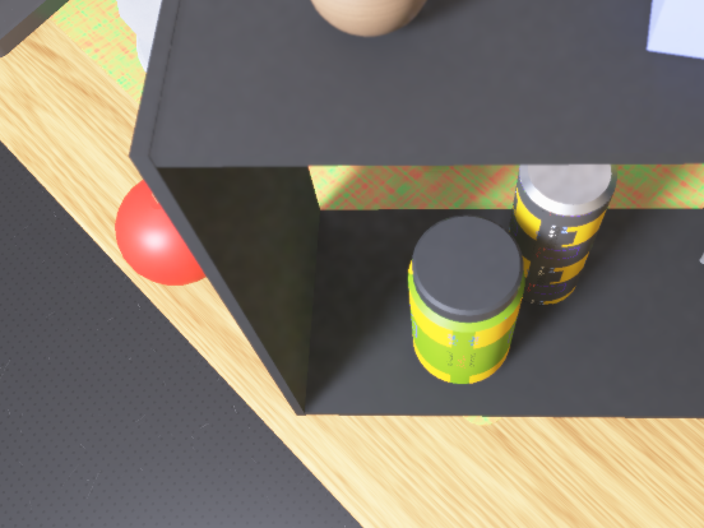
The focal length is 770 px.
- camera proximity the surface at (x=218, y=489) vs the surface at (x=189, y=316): the surface at (x=189, y=316)
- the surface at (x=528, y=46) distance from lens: 238 mm
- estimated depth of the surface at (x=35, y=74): 660 mm
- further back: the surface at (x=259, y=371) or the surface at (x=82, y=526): the surface at (x=82, y=526)
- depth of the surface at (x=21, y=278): 1372 mm
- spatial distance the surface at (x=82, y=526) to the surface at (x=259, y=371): 800 mm
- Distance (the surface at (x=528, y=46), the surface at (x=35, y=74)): 538 mm
